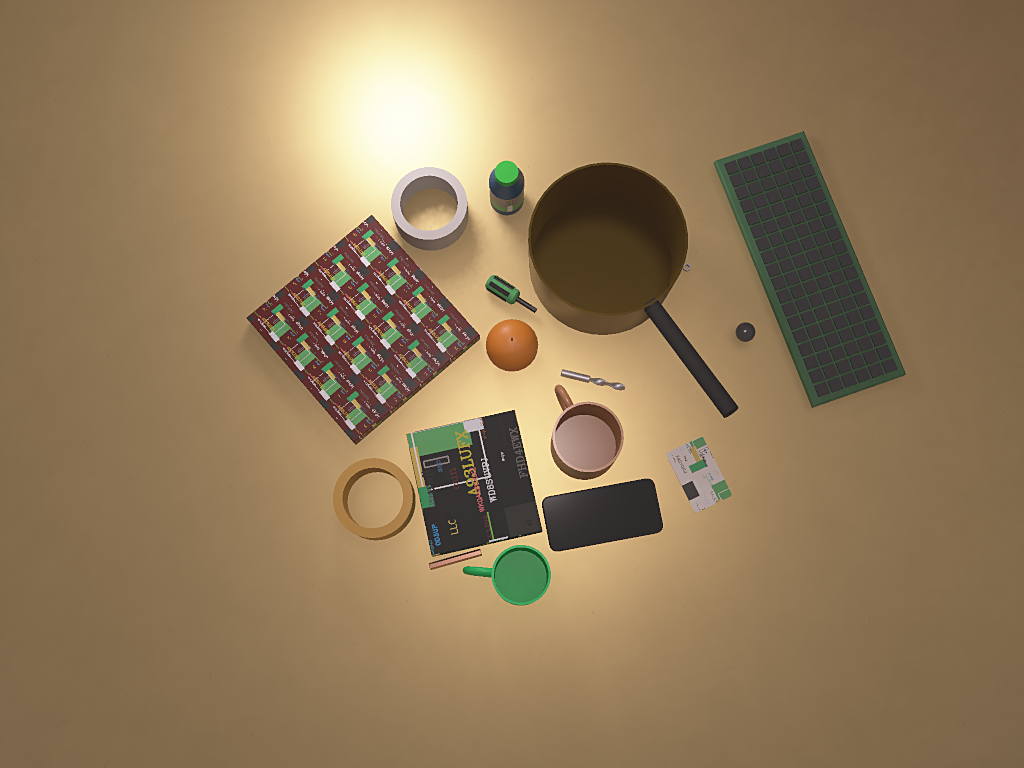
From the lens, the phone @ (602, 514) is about 5.1 feet away.
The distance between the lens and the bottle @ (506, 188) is 5.1 feet.
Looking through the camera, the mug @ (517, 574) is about 5.0 feet away.
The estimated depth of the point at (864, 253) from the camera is 5.3 feet.
